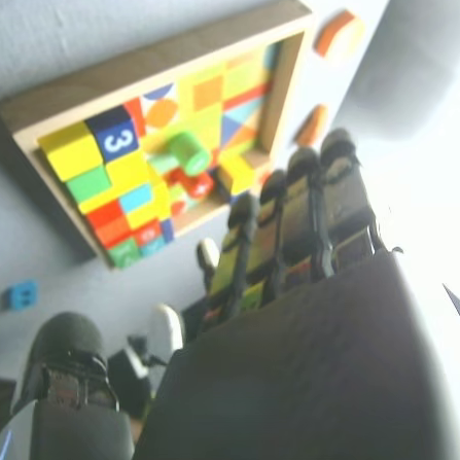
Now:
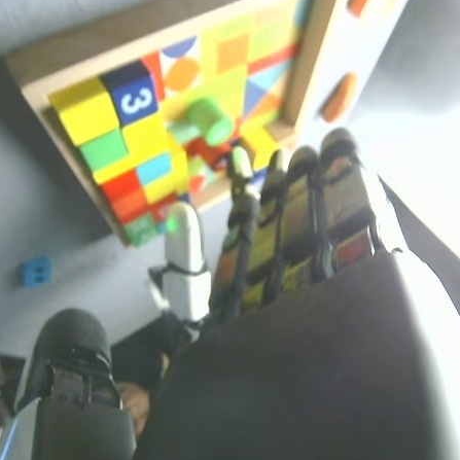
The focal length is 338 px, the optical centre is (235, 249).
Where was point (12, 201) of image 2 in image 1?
[1, 230]
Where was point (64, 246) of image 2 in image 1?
[50, 270]
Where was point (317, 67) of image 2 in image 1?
[287, 103]
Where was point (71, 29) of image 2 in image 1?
[59, 79]
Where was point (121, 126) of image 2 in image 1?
[105, 162]
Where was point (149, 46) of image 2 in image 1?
[130, 94]
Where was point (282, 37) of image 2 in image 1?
[254, 77]
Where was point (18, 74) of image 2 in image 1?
[9, 121]
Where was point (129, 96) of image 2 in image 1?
[111, 137]
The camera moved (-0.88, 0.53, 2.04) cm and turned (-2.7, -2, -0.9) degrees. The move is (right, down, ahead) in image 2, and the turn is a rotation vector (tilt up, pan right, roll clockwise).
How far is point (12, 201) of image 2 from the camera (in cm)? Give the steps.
In image 1: (1, 230)
Lens distortion: small
Without the rotation = (1, 230) rotated by (2.7, 2, 0.9) degrees = (18, 211)
Shift in y = 211 - 201 = 10 px
Pixels from centre = 211 - 249 = -38 px
Depth = (focal length * move down - pixels from centre * move ahead) / shift = (338 * 0.53 - (-38) * 2.04) / 10 = (179.14 - (-77.52)) / 10 = 256.66 / 10 = 25.7 cm
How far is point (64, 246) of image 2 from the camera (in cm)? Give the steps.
In image 1: (50, 270)
Lens distortion: small
Without the rotation = (50, 270) rotated by (2.7, 2, 0.9) degrees = (65, 251)
Shift in y = 251 - 246 = 5 px, too small to triangulate
Depth ~ 34.9 cm
